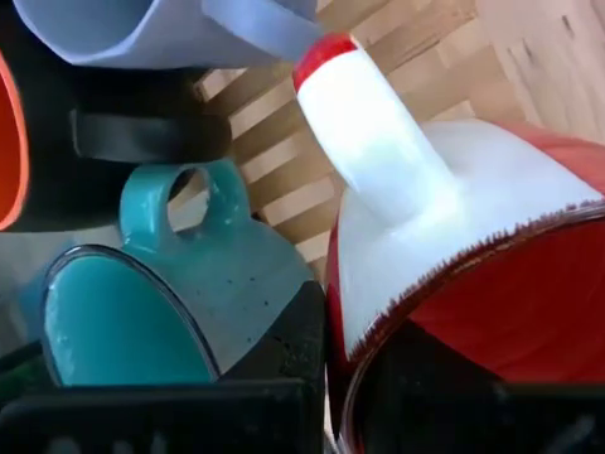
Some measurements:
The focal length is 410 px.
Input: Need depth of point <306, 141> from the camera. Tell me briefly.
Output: Around 0.213 m.
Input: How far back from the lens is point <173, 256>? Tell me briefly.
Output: I'd say 0.184 m.
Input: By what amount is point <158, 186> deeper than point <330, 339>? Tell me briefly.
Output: By about 0.089 m.
